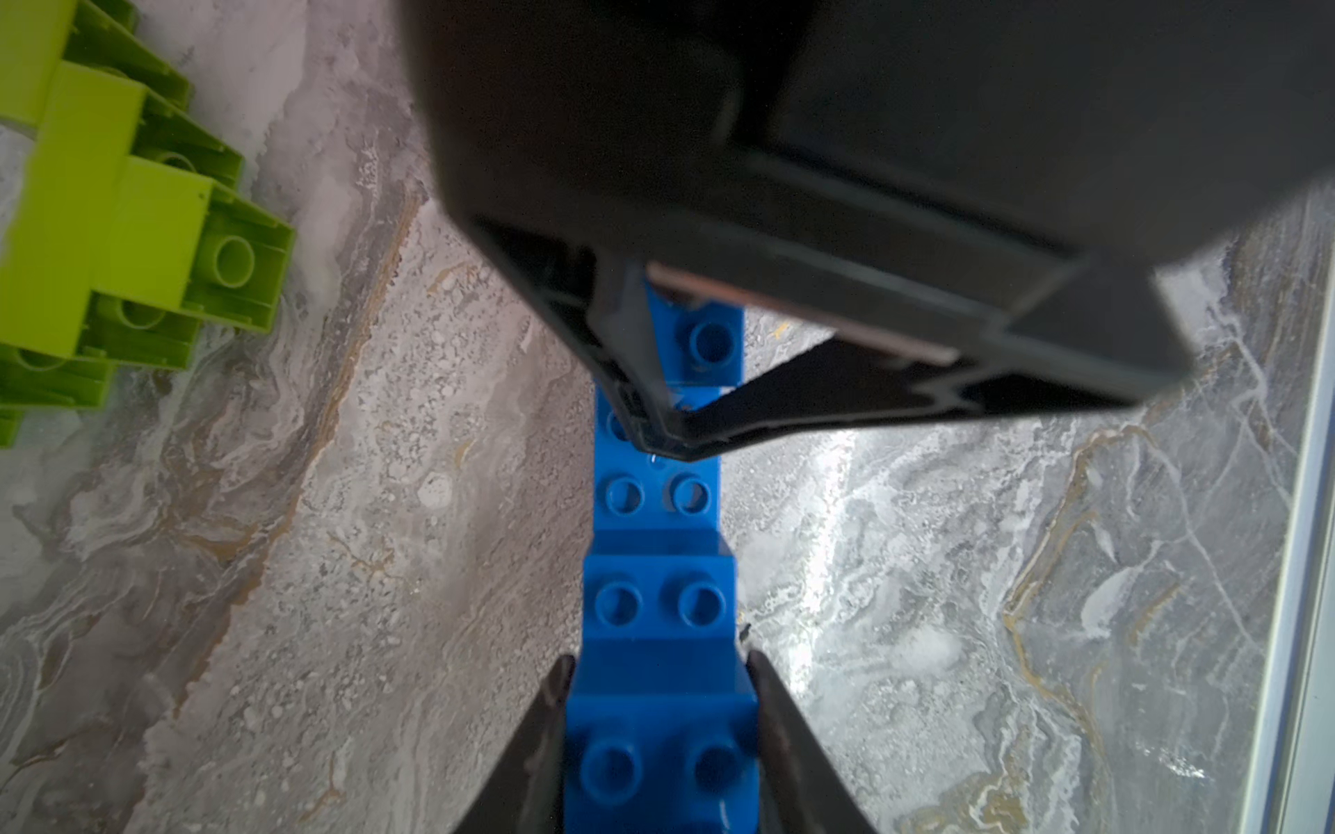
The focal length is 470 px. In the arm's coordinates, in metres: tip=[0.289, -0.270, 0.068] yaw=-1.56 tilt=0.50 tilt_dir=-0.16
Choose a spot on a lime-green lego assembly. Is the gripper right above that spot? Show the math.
Lime-green lego assembly: pixel (108, 217)
Spot straight below the gripper: (663, 674)
Gap right in the image ~ -0.127 m
Gap up in the image ~ 0.093 m
Image right, in the arm's axes = (cos(yaw), sin(yaw)) = (cos(-1.56), sin(-1.56)) = (0.011, -1.000)
Image up, in the arm's axes = (-sin(yaw), cos(yaw)) = (1.000, 0.011)
Move = gap right * image right + gap up * image up = -0.127 * (0.011, -1.000) + 0.093 * (1.000, 0.011) = (0.092, 0.128) m
Goal = tip + move = (0.289, -0.270) + (0.092, 0.128) = (0.381, -0.142) m
Distance to move = sqrt(0.092**2 + 0.128**2) = 0.158 m
Lined up (within 0.02 m)? 0.158 >= 0.02, so no
